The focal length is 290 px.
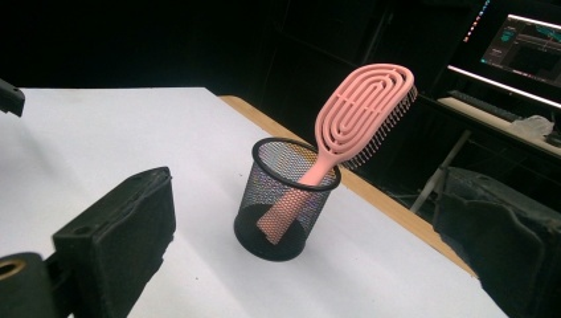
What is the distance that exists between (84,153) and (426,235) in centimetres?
50.0

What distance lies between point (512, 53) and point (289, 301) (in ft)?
5.096

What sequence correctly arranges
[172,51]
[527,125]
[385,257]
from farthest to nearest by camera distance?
[172,51] → [527,125] → [385,257]

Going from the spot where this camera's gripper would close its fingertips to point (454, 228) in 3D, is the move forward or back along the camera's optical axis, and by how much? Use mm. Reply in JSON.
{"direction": "back", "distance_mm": 32}

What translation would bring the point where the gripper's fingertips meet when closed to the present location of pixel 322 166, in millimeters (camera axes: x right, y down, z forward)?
(34, 1, 177)

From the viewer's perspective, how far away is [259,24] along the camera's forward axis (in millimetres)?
1395

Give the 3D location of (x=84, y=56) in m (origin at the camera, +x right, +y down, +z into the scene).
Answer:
(-0.712, -0.373, 1.038)

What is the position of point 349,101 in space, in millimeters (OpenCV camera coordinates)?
(72, -59, 296)

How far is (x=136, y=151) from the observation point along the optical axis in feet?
1.248

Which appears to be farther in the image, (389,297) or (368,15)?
(368,15)

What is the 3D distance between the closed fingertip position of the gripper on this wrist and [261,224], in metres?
0.179

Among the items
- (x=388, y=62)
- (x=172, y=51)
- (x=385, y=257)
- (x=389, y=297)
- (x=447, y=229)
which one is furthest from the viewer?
(x=388, y=62)

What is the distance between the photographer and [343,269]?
31.1cm

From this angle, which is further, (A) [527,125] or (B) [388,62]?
(B) [388,62]

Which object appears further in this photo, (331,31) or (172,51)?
(331,31)

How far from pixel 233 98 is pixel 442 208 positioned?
66.5cm

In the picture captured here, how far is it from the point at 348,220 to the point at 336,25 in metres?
1.344

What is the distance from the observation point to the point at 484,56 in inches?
52.18

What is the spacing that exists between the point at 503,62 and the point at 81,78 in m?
1.777

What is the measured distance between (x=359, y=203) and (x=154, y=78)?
1147 millimetres

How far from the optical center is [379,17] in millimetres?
1776

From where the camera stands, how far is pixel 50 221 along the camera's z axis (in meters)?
0.254

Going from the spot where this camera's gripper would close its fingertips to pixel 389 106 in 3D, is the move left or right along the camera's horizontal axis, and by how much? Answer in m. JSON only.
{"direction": "right", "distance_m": 0.091}

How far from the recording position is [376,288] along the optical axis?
0.996 ft

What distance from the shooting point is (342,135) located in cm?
28.8

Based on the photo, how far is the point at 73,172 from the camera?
31.3cm

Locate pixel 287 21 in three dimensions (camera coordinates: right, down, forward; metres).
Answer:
(0.040, -0.686, 1.437)
